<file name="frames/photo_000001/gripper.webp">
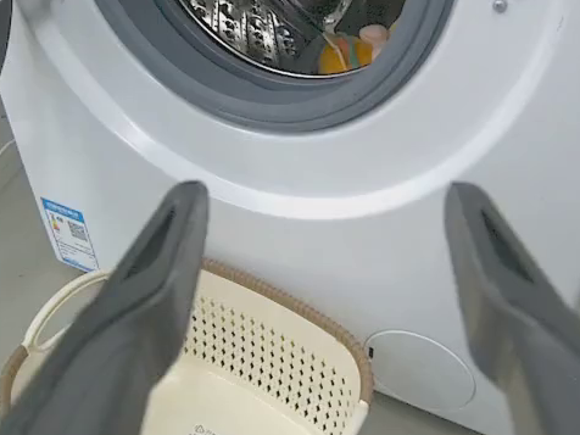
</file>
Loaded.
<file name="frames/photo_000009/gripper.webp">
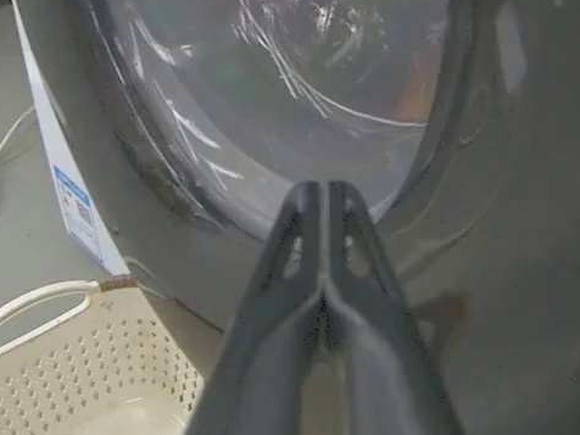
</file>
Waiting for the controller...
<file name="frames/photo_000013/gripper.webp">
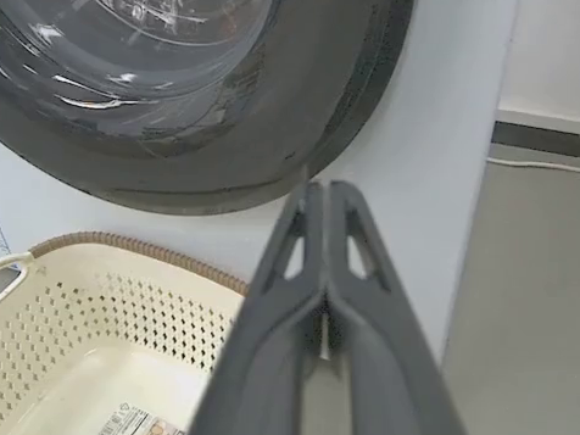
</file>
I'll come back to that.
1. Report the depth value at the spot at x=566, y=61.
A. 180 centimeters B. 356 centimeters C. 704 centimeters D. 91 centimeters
D. 91 centimeters
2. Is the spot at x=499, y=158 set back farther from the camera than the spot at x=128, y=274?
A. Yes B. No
A. Yes
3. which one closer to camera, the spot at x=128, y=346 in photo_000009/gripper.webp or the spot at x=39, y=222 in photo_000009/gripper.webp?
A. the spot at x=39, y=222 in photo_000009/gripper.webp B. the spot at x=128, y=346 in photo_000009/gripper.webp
B. the spot at x=128, y=346 in photo_000009/gripper.webp
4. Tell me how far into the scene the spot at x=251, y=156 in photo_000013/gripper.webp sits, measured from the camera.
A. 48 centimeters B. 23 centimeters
A. 48 centimeters
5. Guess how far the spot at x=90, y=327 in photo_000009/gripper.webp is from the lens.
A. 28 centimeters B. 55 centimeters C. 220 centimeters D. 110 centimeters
B. 55 centimeters
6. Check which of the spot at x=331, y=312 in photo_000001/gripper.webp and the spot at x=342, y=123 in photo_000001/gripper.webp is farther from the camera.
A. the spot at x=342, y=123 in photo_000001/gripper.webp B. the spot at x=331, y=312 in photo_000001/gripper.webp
B. the spot at x=331, y=312 in photo_000001/gripper.webp
